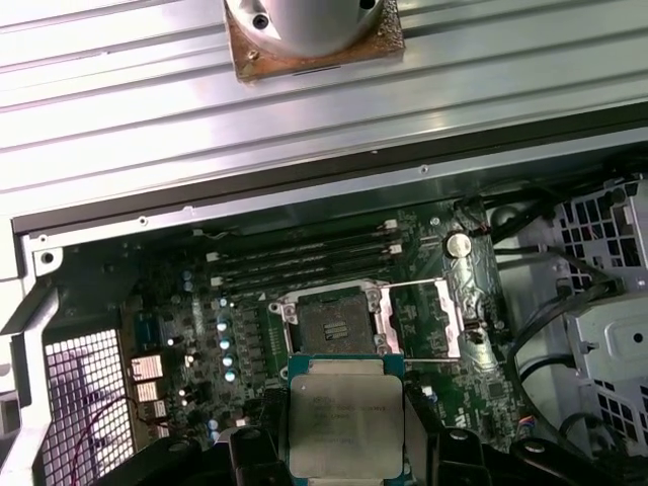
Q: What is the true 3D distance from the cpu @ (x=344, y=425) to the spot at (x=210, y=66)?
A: 343 mm
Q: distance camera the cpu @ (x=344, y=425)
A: 151 mm
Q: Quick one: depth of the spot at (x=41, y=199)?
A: 360 mm
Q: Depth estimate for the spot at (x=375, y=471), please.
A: 149 mm
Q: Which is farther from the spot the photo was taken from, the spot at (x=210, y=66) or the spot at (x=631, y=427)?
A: The spot at (x=210, y=66)
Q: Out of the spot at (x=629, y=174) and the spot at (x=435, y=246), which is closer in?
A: The spot at (x=629, y=174)
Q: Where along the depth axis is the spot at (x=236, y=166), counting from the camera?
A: 363 mm
